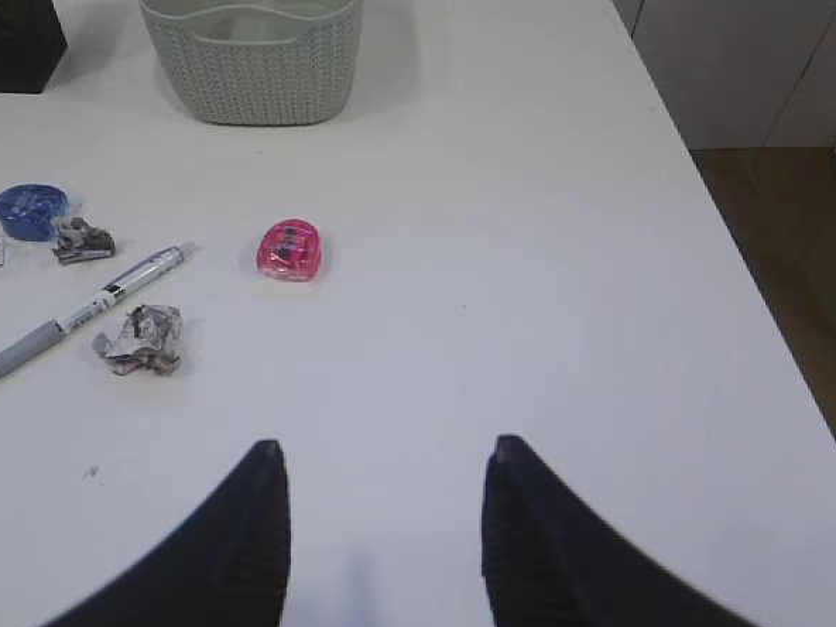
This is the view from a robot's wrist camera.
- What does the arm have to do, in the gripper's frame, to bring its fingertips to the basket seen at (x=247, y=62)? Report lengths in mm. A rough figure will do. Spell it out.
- left eighty-four millimetres, up thirty-two millimetres and forward four hundred four millimetres
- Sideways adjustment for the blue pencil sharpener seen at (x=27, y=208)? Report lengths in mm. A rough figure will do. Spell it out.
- left two hundred nineteen millimetres
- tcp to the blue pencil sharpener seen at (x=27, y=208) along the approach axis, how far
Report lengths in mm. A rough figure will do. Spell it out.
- three hundred thirty-eight millimetres
